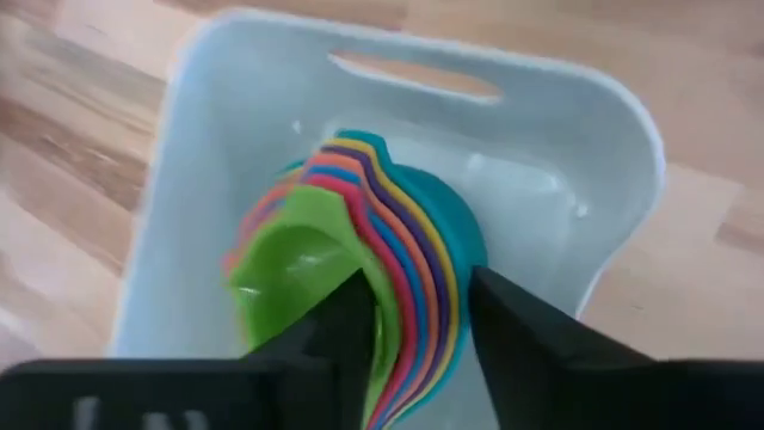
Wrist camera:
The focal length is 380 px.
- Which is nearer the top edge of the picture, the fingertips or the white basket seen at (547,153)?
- The white basket seen at (547,153).
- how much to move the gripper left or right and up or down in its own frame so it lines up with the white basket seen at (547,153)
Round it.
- 0.05 meters right / 0.03 meters up.
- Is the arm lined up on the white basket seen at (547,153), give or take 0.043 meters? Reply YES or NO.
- NO.
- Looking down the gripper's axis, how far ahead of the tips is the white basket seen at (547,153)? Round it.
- 0.06 meters.
